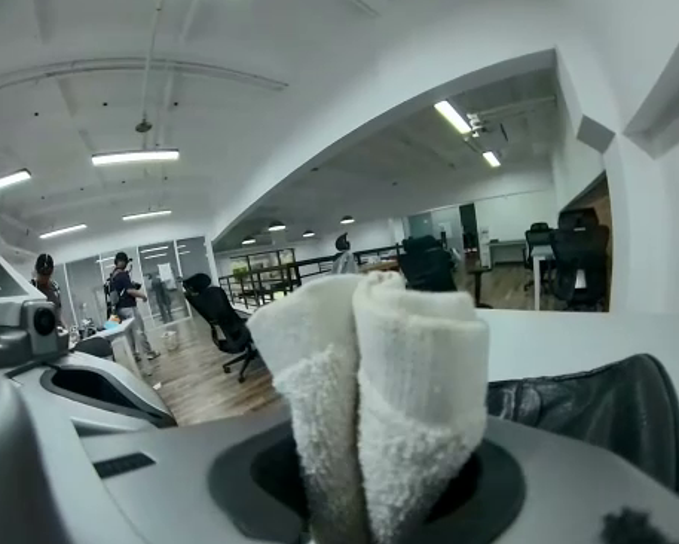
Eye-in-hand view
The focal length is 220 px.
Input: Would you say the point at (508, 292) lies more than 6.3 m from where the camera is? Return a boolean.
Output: false
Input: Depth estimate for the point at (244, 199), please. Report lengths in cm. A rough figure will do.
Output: 409 cm
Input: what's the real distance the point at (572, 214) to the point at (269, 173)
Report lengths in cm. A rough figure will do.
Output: 364 cm
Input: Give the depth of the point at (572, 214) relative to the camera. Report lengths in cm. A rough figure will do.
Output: 120 cm
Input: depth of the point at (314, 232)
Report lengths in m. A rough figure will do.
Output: 5.79 m
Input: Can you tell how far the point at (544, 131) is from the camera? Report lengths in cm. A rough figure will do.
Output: 301 cm
